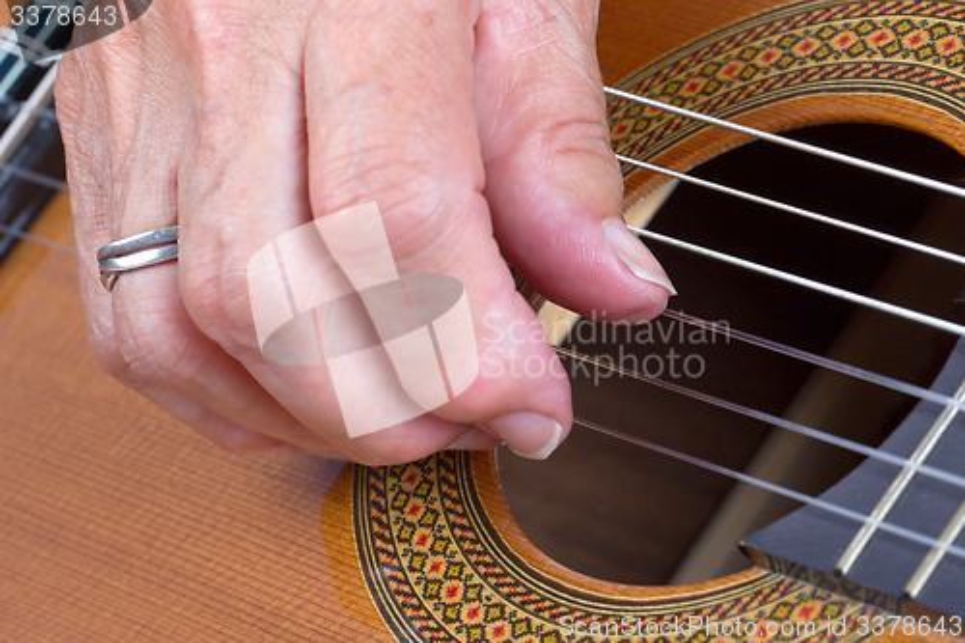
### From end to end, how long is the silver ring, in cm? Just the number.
1.9

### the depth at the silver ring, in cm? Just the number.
38.6

